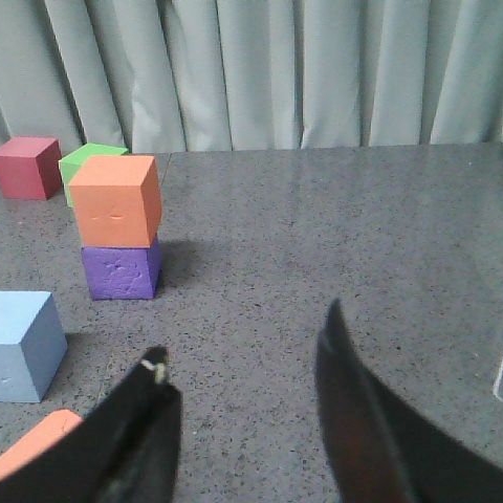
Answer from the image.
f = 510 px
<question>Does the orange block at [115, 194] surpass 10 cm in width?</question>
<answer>no</answer>
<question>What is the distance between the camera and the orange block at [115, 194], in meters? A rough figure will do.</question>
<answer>0.43 m</answer>
